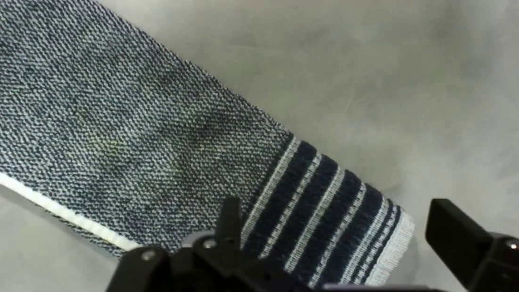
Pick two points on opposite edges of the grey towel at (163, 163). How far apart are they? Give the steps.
Real size ≈ 13.8 cm
Opposite edges: (110, 251), (215, 79)
Apparent size = √((215 − 110)² + (251 − 79)²) = 202 px
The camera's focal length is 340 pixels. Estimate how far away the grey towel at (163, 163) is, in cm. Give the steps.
Distance = focal length × real size ÷ apparent size = 340 × 13.8 ÷ 202 = 23.2 cm
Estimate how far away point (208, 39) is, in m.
0.270
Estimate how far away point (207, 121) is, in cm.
24.4
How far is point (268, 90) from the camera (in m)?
0.270
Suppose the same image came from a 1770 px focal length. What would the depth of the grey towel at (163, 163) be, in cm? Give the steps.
Distance = focal length × real size ÷ apparent size = 1770 × 13.8 ÷ 202 = 120.9 cm
